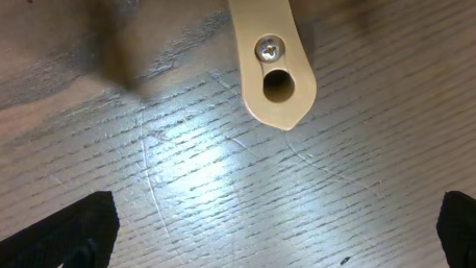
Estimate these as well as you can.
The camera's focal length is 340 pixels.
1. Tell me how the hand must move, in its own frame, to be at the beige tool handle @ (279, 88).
right by 0.001 metres, up by 0.026 metres and forward by 0.033 metres
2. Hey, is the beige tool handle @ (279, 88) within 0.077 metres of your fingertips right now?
yes
